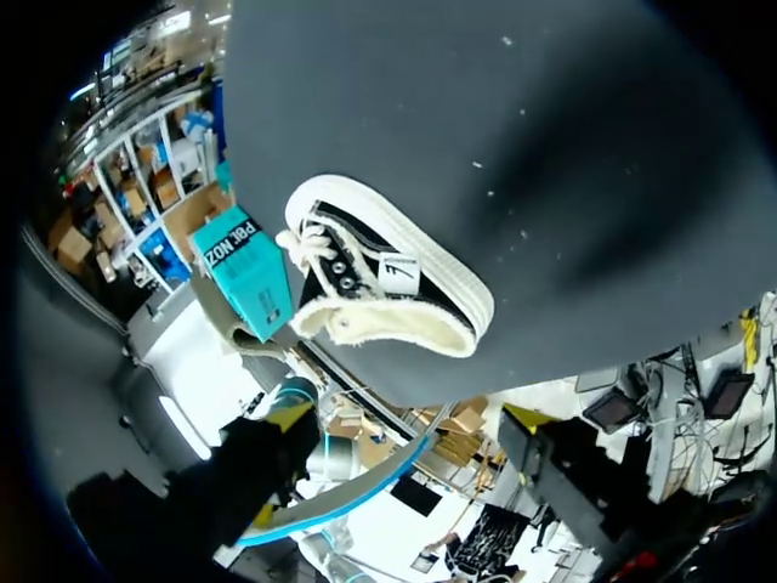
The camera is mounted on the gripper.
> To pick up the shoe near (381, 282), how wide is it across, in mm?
133 mm
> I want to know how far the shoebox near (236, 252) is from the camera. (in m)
0.455 m
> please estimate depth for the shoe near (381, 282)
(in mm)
206 mm
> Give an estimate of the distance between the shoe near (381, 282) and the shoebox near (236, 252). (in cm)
44.1 cm
